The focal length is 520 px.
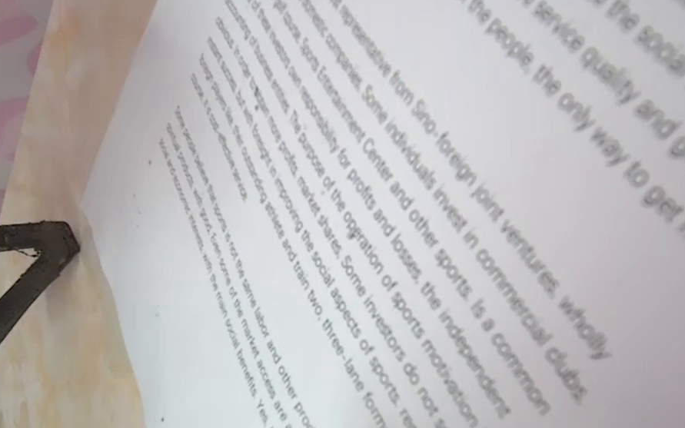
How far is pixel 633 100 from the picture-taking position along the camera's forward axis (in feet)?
0.267

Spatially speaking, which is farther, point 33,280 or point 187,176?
point 33,280

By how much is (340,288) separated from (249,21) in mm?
82

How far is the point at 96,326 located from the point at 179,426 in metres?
0.079

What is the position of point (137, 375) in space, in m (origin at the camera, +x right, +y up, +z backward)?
(-0.076, -0.057, -0.185)

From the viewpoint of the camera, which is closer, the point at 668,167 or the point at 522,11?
the point at 668,167

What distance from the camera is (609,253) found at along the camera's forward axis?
80mm

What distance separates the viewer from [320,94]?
0.133 m

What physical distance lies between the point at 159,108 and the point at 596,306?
16.3cm

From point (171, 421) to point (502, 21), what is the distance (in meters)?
0.145

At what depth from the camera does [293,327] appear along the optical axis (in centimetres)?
12.8

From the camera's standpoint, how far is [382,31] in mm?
120

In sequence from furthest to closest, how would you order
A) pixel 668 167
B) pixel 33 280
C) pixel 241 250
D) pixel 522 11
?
1. pixel 33 280
2. pixel 241 250
3. pixel 522 11
4. pixel 668 167

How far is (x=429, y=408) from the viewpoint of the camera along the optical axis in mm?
97

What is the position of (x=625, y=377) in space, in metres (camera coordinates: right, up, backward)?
(0.043, -0.023, -0.075)

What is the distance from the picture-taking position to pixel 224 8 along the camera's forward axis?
0.169 meters

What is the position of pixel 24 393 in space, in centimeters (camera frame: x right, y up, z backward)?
(-18.2, -9.6, -28.2)

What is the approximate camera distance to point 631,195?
0.259 feet

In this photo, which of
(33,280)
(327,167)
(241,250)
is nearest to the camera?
(327,167)

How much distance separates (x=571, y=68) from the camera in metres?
0.089

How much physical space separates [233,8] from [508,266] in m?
0.117

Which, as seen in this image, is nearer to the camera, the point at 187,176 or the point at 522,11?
the point at 522,11

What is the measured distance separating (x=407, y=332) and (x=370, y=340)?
1.0cm
